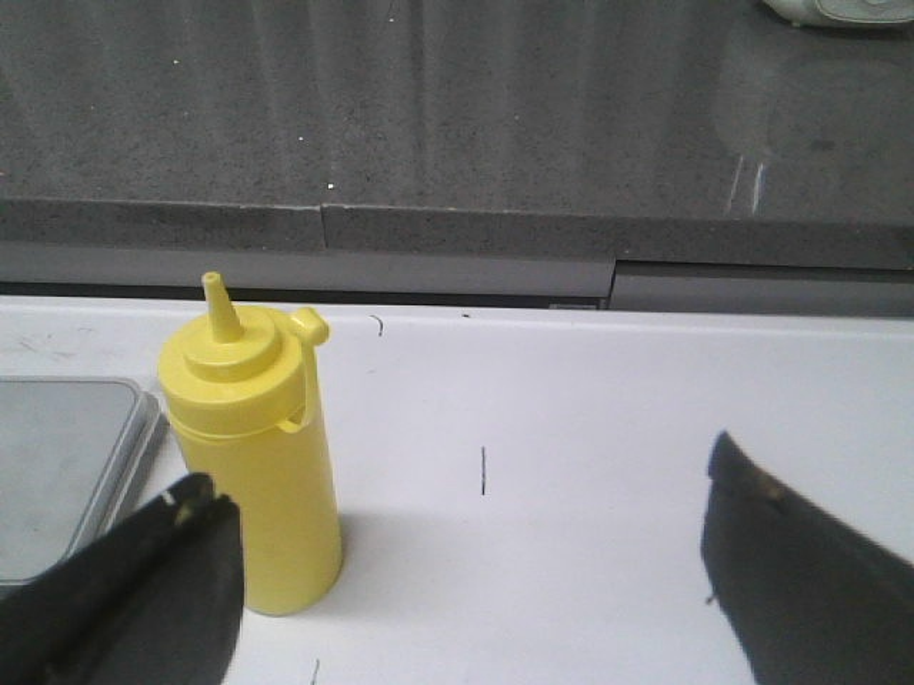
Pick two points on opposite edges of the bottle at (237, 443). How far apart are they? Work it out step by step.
True span ≈ 5.8 cm
Edges: (180, 447), (324, 439)
Span in pixels = √((324 - 180)² + (447 - 439)²) = 144 px
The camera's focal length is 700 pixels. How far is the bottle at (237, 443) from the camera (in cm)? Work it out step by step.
Distance = focal length · true span / span in pixels = 700 · 5.8 / 144 = 28.2 cm
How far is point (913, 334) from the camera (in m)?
0.554
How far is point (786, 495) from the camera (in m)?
0.098
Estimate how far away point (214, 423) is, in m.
0.272
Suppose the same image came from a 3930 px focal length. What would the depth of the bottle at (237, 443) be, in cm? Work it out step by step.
Distance = focal length · true span / span in pixels = 3930 · 5.8 / 144 = 158.3 cm
